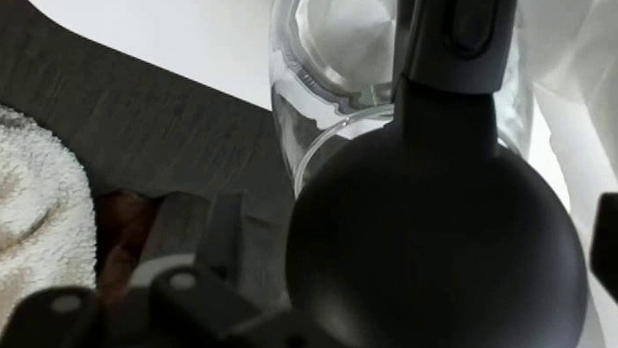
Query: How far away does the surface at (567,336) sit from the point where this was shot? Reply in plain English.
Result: The surface at (567,336) lies at roughly 23.0 centimeters from the camera.
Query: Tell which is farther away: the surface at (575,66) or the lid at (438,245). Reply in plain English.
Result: Out of the surface at (575,66) and the lid at (438,245), the one further from the camera is the surface at (575,66).
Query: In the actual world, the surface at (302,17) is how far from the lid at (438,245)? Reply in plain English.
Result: The lid at (438,245) lies at a distance from the surface at (302,17) of about 22.7 centimeters.
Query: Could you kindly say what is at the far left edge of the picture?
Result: A white, fluffy towel-like cloth
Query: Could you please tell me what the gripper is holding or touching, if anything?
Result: It isn't clear that the gripper is holding anything, though a round black lid is right in front of it.
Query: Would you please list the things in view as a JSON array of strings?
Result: ["round black lid", "clear glass container", "white fluffy cloth", "dark grey surface", "black gripper parts"]
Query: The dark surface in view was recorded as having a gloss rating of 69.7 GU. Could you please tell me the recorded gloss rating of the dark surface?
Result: 69.7 GU
